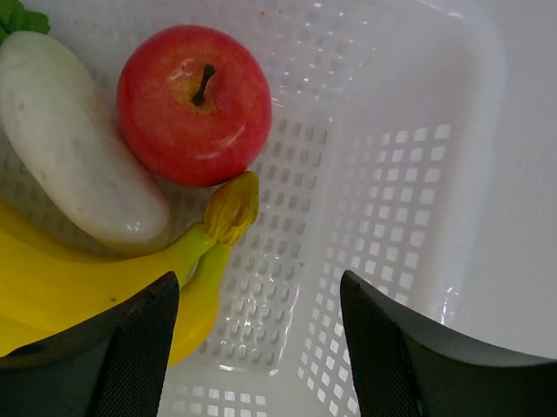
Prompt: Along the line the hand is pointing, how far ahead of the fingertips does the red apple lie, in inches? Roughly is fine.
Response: Around 3 in

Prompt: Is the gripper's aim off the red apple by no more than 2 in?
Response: Yep

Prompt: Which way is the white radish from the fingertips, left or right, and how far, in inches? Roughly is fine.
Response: 3 in left

